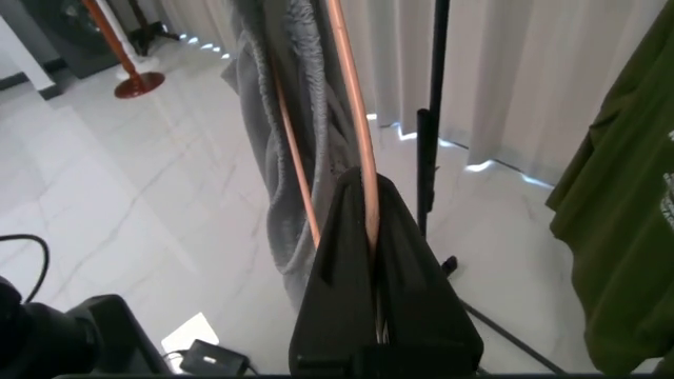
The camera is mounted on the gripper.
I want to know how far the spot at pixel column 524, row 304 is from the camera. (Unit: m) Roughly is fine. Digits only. 1.09
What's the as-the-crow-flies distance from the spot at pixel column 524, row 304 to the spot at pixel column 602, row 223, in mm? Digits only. 617
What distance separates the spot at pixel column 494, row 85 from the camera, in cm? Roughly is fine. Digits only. 128
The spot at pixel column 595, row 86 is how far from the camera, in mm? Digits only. 1052
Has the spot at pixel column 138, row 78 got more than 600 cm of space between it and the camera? No.
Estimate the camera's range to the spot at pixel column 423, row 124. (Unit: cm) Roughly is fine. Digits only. 66
